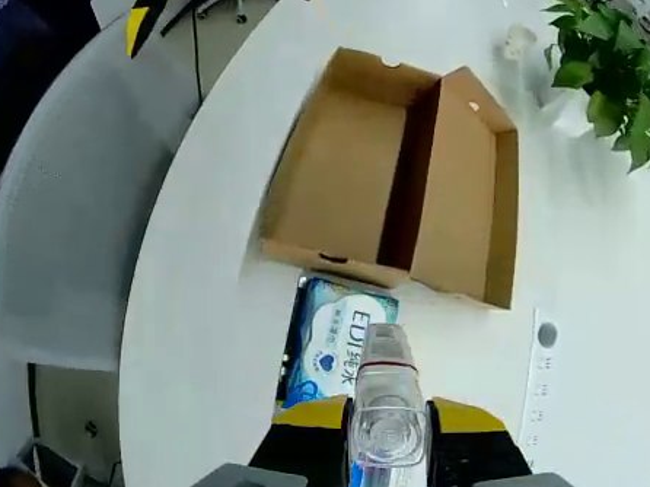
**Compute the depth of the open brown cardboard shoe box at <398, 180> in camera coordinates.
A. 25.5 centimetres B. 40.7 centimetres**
B

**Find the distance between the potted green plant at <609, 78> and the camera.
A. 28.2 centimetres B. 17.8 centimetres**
A

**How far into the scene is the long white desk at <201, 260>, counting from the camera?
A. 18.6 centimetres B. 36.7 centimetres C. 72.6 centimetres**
B

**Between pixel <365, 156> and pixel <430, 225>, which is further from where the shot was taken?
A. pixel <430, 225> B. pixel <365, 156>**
B

